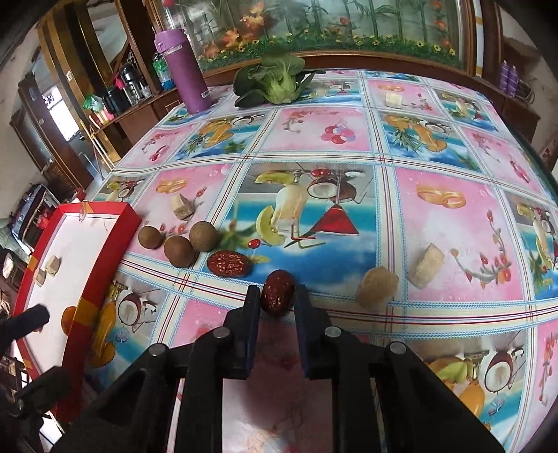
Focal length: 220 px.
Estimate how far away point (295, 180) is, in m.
0.190
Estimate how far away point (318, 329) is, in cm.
8.2
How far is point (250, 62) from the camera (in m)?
0.898
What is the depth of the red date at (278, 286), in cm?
13.0
